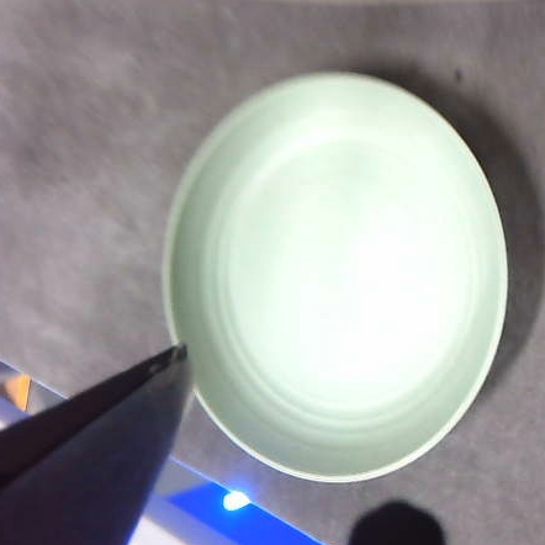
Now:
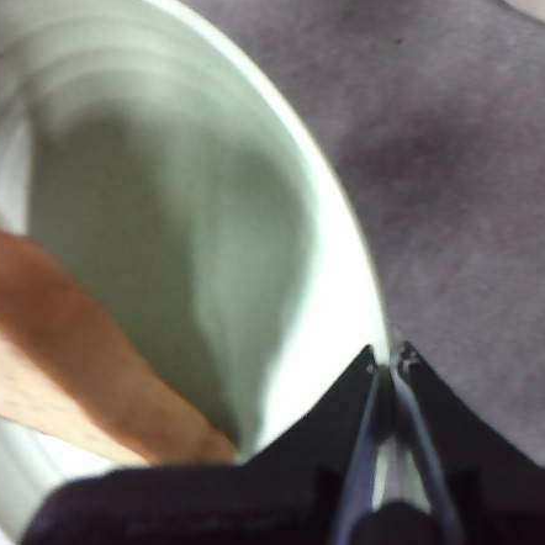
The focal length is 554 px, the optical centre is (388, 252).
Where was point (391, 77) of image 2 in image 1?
[150, 75]
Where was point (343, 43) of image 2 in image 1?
[108, 59]
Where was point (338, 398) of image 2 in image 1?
on the gripper
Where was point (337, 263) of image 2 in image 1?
out of view
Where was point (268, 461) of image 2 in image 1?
on the gripper
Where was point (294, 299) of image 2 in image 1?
out of view
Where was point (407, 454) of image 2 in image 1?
on the gripper
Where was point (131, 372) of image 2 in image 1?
out of view
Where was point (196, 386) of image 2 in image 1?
out of view
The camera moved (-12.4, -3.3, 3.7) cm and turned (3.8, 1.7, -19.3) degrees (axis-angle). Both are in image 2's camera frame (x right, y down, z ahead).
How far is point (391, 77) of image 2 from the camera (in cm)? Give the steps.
In image 1: (150, 75)
Lens distortion: small
With the camera's turn undone = (150, 75) rotated by (-3.8, -1.7, 19.3) degrees = (202, 42)
Disparity in x = 202 - 391 = -189 px
Pixels from centre = 202 - 388 = -186 px
Depth = (focal length * move right - pixels from centre * move ahead) / disparity = (554 * (-12.4) - (-186) * 3.7) / (-189) = (-6869.6 - (-688.2)) / (-189) = -6181.4 / (-189) = 32.7 cm
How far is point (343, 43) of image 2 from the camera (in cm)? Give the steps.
In image 1: (108, 59)
Lens distortion: small
With the camera's turn undone = (108, 59) rotated by (-3.8, -1.7, 19.3) degrees = (168, 14)
Disparity in x = 168 - 343 = -175 px
Pixels from centre = 168 - 388 = -220 px
Depth = (focal length * move right - pixels from centre * move ahead) / disparity = (554 * (-12.4) - (-220) * 3.7) / (-175) = (-6869.6 - (-814)) / (-175) = -6055.6 / (-175) = 34.6 cm
